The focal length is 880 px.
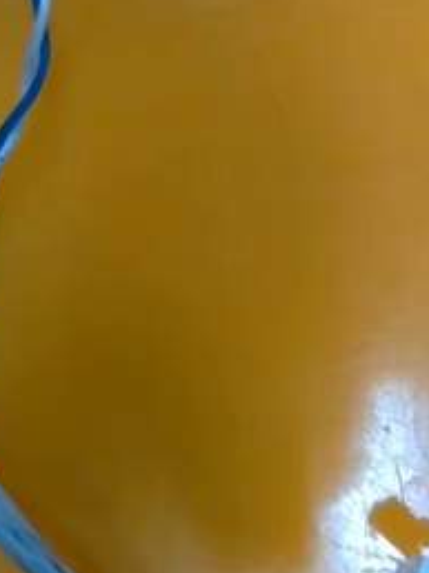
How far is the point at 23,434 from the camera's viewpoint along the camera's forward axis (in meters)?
0.115

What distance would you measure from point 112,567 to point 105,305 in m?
0.038

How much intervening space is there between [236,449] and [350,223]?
0.033 m

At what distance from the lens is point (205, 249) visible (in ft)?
0.363

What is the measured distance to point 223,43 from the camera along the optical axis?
104 mm

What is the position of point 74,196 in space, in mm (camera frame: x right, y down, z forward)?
(-17, -11, 107)

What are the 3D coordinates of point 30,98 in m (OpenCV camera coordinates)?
(-0.022, -0.023, 0.103)

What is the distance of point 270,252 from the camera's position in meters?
0.112

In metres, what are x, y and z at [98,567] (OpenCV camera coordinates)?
(-0.016, 0.039, 0.121)

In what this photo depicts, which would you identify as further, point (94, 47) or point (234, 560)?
point (234, 560)

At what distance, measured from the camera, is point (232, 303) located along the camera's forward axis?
0.113 metres

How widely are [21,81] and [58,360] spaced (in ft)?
0.117

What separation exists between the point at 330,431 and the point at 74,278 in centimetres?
4.0

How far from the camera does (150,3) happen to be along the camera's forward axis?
102 millimetres

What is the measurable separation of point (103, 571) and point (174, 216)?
0.051m

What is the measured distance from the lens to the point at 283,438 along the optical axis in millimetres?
119

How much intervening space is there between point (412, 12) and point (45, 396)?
0.066 metres

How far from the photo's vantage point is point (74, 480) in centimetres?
11.7

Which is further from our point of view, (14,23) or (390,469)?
(390,469)

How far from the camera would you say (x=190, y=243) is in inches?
4.34
